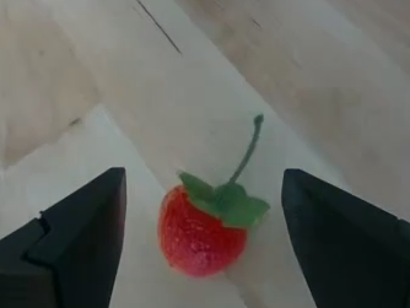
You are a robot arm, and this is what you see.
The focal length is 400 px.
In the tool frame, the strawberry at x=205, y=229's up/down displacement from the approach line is 12 mm down.
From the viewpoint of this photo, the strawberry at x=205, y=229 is 110 mm away.
